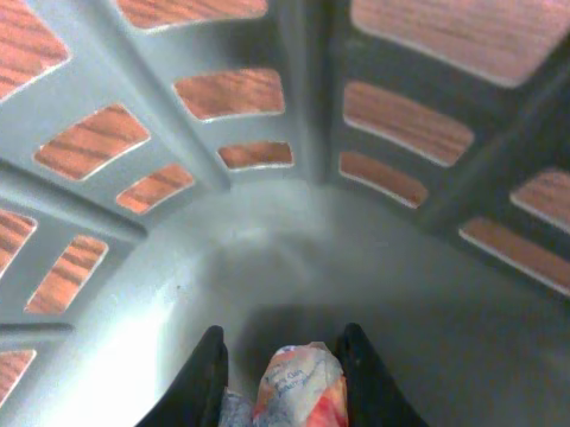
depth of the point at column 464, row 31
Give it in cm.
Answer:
Around 14cm.
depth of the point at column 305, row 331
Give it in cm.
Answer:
11cm from the camera.
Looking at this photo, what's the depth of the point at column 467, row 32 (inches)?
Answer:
6in, roughly.
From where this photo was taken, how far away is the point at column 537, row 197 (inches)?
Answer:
5in or so.
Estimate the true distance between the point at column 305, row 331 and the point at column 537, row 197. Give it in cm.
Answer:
About 8cm.
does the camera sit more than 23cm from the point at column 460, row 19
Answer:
No.
